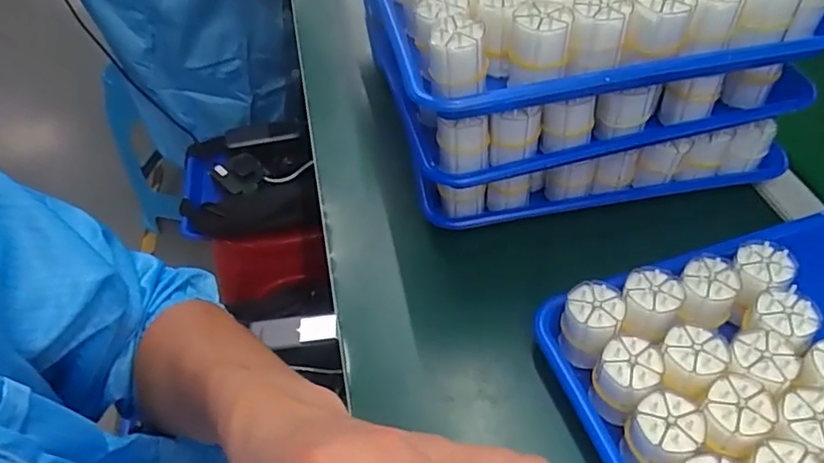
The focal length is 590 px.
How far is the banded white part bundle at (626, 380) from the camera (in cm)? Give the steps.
Opposite edges: (647, 340), (604, 419)
Physical span: about 5.8 cm
Apparent span = sqrt((647 - 604)^2 + (419 - 340)^2) = 90 px
Distance from the camera = focal length * physical span / apparent span = 590 * 5.8 / 90 = 38.0 cm
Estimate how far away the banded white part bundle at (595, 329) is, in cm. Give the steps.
Opposite edges: (591, 280), (591, 369)
Physical span: about 6.2 cm
Apparent span = 369 - 280 = 89 px
Distance from the camera = focal length * physical span / apparent span = 590 * 6.2 / 89 = 41.1 cm
